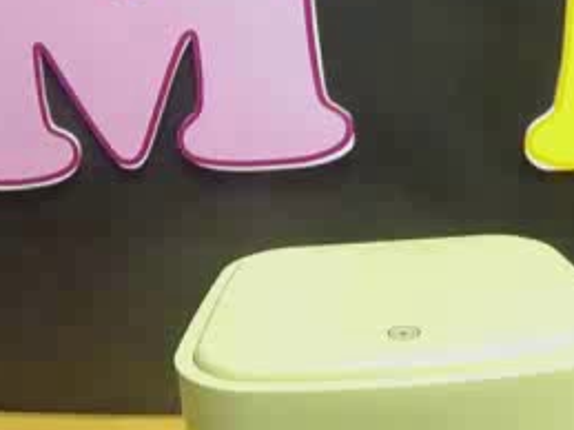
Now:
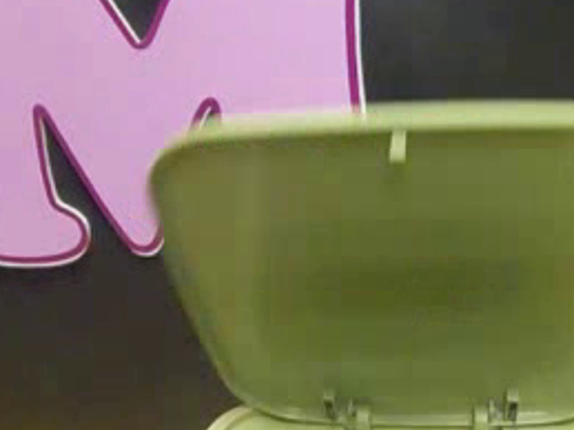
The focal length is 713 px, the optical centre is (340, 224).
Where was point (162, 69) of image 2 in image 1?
[149, 9]
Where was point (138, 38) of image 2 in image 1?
out of view
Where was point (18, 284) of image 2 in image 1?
[8, 210]
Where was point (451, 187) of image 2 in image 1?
moved
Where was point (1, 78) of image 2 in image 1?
[3, 21]
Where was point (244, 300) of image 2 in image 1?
moved
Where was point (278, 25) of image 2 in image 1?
out of view
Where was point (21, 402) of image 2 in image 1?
[5, 329]
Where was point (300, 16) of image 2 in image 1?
out of view
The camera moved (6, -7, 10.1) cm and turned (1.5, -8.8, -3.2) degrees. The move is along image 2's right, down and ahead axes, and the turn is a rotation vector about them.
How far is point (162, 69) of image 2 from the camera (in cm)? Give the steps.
Match in image 1: (149, 9)
Lens distortion: too large to triangulate
Depth ≈ 46.0 cm
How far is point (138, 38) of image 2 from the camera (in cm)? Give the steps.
Match in image 1: out of view, so can't triangulate
Depth ≈ 45.4 cm
